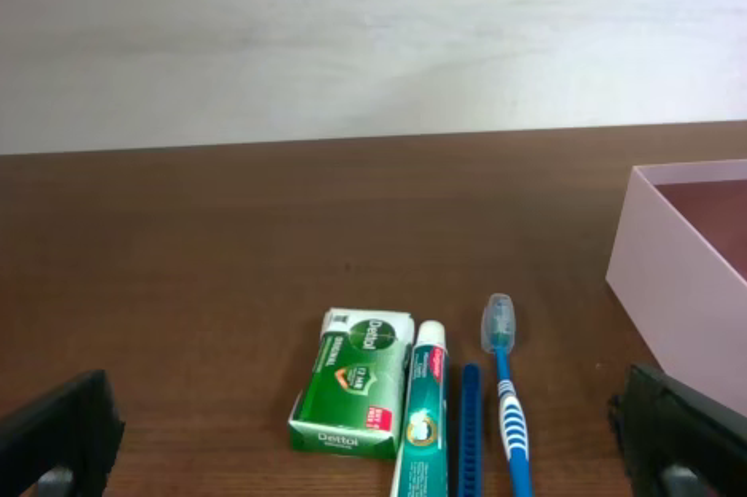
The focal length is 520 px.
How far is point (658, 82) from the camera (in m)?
0.591
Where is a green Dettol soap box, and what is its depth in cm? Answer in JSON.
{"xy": [346, 411], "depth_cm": 26.4}
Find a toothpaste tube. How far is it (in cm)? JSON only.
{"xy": [421, 472], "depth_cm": 24.7}
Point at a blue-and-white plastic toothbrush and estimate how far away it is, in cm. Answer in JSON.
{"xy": [499, 314], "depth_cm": 32.5}
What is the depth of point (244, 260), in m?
0.431
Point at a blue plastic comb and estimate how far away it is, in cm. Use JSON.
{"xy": [470, 426], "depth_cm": 27.4}
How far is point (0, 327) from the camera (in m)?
0.376
